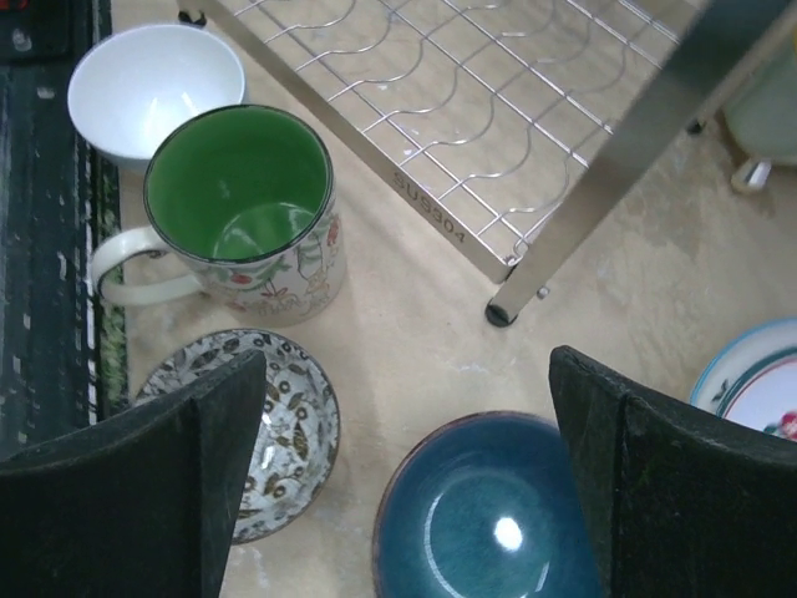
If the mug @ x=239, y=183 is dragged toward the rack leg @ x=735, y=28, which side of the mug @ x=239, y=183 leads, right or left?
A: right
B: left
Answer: A: right
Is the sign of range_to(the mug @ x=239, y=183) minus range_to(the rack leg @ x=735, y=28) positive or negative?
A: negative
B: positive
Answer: B: positive
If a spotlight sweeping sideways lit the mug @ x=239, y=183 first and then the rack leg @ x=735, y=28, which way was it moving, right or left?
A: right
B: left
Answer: A: right
